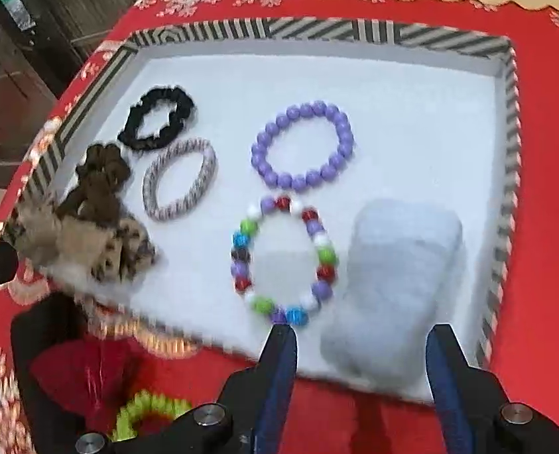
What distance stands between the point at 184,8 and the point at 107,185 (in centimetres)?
26.0

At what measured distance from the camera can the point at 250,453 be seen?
72 mm

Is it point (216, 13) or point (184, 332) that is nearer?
point (184, 332)

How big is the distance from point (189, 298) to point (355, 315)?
0.104 m

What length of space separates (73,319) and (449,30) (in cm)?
31.0

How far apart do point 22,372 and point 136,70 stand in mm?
280

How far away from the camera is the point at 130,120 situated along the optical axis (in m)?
0.311

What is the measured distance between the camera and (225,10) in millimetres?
387

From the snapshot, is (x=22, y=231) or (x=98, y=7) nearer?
(x=22, y=231)

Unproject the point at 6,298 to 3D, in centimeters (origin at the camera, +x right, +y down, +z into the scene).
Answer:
(-23.0, 5.6, 28.2)

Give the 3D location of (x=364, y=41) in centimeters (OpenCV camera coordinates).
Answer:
(5.7, -13.4, 26.9)

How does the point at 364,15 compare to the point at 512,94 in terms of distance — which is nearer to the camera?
the point at 512,94

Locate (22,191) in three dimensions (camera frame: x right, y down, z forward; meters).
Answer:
(-0.205, -0.027, 0.277)

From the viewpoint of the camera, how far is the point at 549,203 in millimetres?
198

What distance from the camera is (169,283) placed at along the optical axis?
0.239m

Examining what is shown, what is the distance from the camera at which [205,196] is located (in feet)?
0.857

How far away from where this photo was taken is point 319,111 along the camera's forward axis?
26.4cm

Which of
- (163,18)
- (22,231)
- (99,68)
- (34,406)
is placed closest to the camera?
(34,406)

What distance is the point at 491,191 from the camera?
0.207 m

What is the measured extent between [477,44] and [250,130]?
0.544 ft

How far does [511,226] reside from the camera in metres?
0.159

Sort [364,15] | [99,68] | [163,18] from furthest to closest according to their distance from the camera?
[163,18] → [99,68] → [364,15]

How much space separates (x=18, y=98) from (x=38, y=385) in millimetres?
1340
